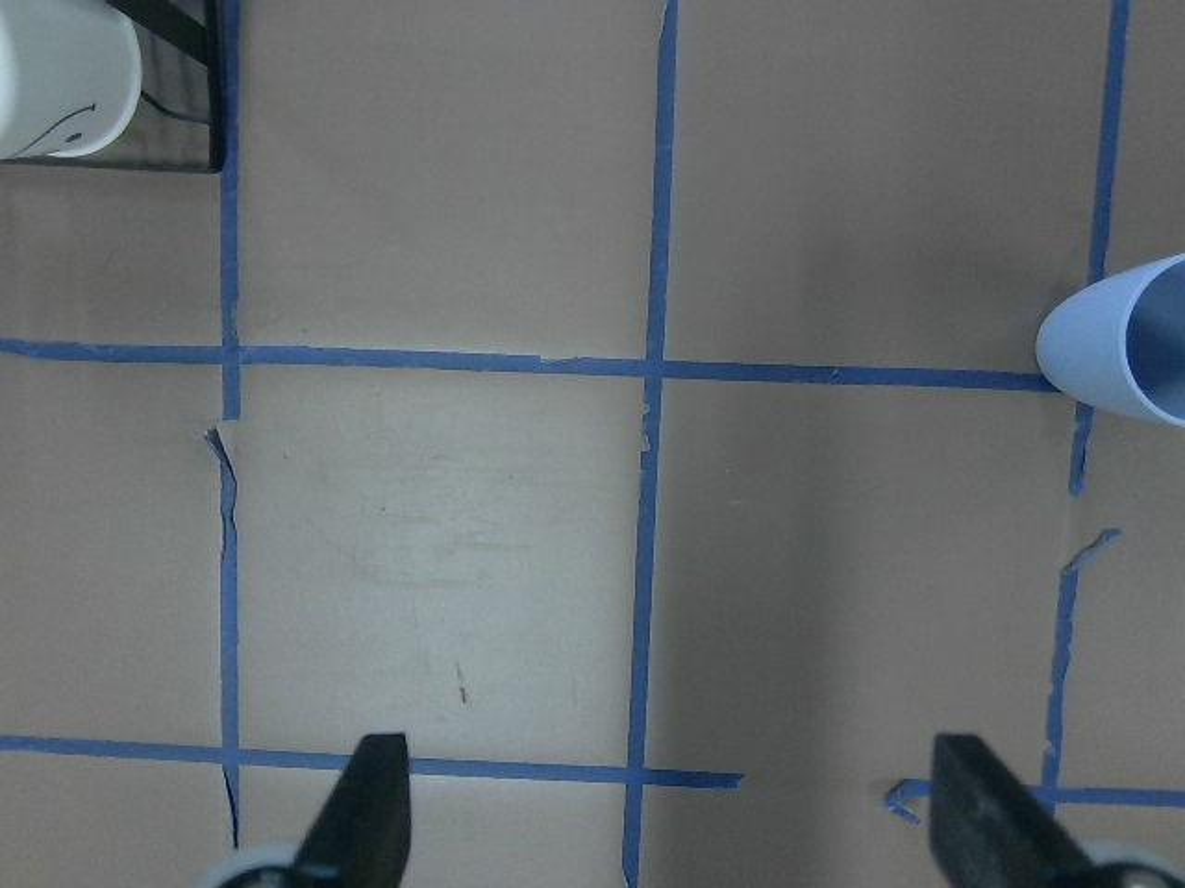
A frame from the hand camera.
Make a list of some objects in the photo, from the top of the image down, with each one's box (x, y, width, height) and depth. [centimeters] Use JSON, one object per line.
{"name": "white cylinder", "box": [0, 0, 141, 159], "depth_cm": 36.9}
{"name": "light blue cup", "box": [1037, 253, 148, 174], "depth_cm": 38.0}

